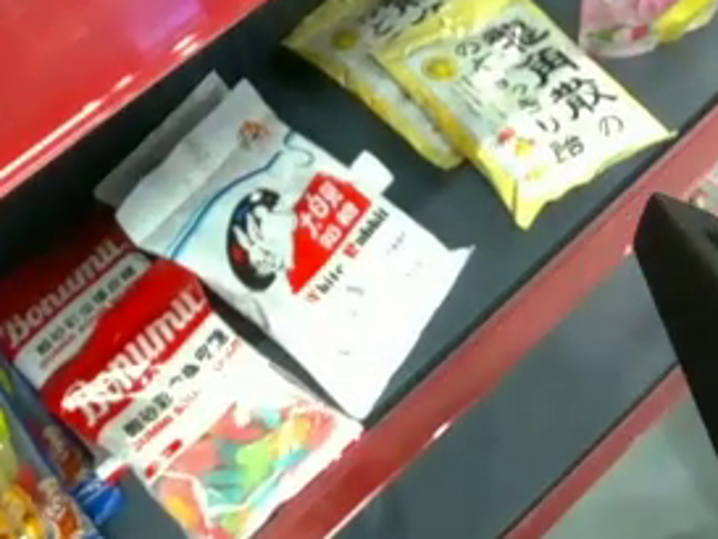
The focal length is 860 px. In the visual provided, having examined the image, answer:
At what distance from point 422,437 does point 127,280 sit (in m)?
0.222

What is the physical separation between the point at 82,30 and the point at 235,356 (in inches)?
14.56

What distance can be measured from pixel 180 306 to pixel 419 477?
46.8 centimetres

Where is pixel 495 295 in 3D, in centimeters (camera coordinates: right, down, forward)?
(8.9, 1.8, 59.1)

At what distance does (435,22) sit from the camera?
681mm

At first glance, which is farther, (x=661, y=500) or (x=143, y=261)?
(x=661, y=500)

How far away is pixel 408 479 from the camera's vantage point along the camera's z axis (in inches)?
36.53

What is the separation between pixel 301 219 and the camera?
57.7cm

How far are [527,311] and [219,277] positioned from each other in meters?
0.209

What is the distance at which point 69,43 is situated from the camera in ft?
0.600

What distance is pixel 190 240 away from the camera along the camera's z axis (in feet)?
1.854

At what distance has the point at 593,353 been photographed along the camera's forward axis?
0.984 meters

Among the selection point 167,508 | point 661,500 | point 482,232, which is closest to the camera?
point 167,508

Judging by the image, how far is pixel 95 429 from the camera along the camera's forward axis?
517 mm

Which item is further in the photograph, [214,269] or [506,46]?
[506,46]

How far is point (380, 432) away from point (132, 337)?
16.8cm

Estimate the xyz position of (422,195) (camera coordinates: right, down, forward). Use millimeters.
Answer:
(43, -51, 626)

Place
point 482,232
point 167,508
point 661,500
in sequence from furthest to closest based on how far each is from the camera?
1. point 661,500
2. point 482,232
3. point 167,508

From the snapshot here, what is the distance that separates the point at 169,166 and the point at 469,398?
0.849 ft

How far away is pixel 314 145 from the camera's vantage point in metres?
0.602

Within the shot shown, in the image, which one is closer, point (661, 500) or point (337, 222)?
point (337, 222)

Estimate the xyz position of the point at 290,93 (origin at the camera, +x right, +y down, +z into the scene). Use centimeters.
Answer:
(-5.5, -13.9, 68.8)

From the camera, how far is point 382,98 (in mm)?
657
